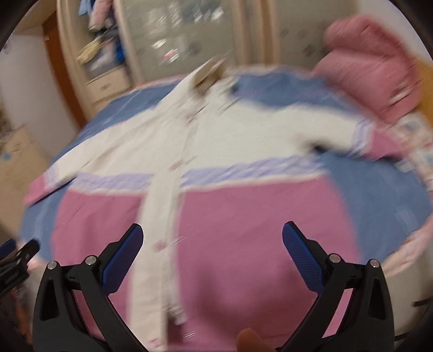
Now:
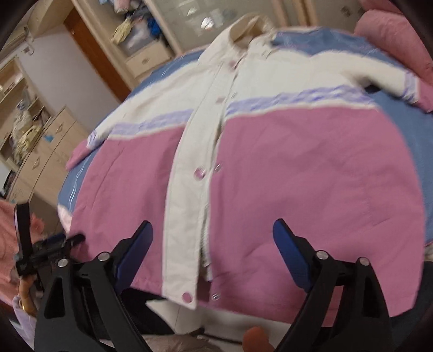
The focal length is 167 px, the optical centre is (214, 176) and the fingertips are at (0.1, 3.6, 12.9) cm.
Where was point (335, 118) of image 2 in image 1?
[279, 194]
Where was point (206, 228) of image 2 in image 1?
[170, 289]
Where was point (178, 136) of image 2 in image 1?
[138, 205]
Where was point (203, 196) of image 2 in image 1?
[164, 266]
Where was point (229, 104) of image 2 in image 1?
[186, 171]
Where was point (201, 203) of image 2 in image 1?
[163, 271]
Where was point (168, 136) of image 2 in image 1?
[128, 204]
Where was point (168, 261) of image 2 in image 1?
[135, 315]
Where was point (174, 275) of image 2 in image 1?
[143, 325]
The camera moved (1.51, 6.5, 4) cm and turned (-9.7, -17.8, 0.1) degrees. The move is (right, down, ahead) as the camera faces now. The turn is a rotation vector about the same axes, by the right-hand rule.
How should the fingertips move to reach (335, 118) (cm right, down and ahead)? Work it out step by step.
Same point in image 1: (279, 194)
Lens distortion: too large to triangulate
Depth by eye ≈ 16.1 cm
Right of the camera ≈ 15.5 cm
Down from the camera ≈ -7.4 cm
Offset = (right, down, depth) - fingertips = (15.5, -7.4, 16.1) - (0.1, 3.6, 12.9) = (15.4, -11.0, 3.2) cm
Between the fingers? no
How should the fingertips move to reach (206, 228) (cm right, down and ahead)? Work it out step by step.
Same point in image 1: (170, 289)
Lens distortion: too large to triangulate
Depth by eye ≈ 16.7 cm
Right of the camera ≈ -0.8 cm
Down from the camera ≈ 5.4 cm
Offset = (right, down, depth) - fingertips = (-0.8, 5.4, 16.7) - (0.1, 3.6, 12.9) = (-0.9, 1.8, 3.8) cm
Between the fingers? no
